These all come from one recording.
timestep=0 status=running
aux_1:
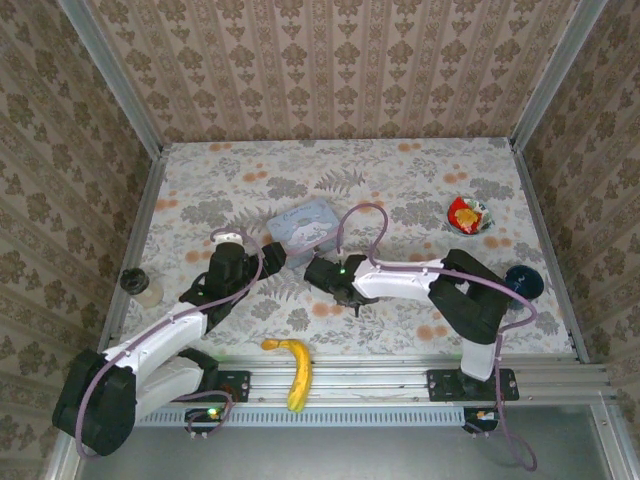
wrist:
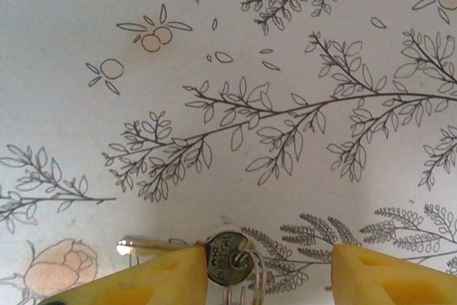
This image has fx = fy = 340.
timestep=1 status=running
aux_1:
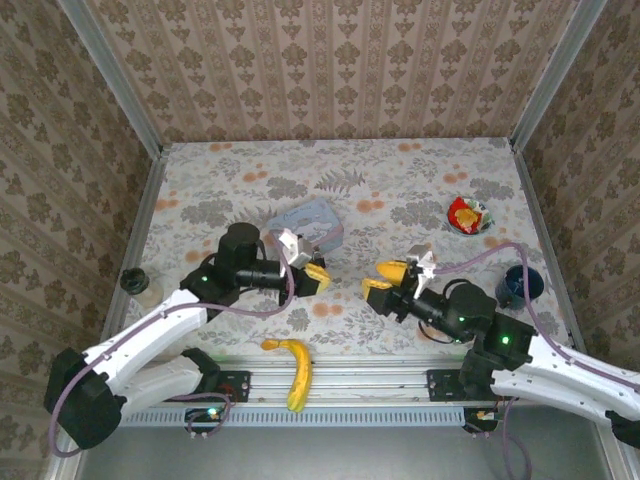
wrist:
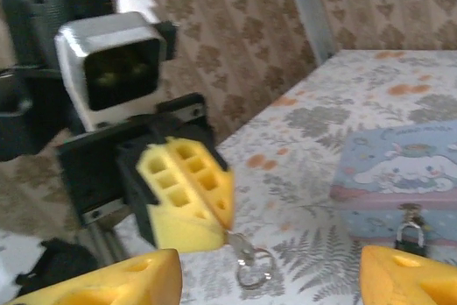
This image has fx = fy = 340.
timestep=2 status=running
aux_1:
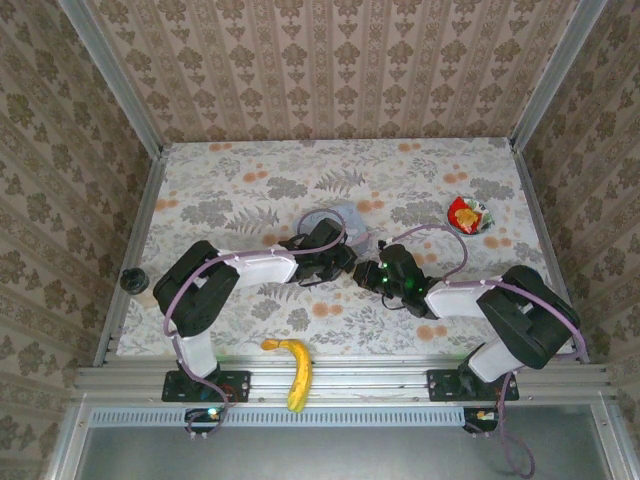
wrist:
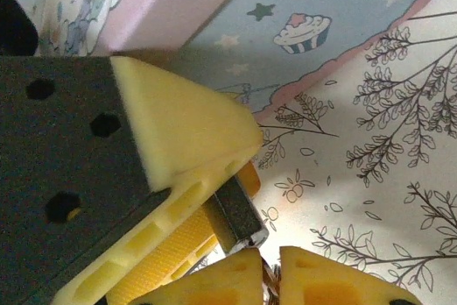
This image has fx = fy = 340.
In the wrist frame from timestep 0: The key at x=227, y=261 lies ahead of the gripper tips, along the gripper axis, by 0.8 cm.
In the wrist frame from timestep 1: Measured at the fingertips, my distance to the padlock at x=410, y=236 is 32.2 cm.
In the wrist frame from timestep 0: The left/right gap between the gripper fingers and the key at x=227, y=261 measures 1.3 cm left.
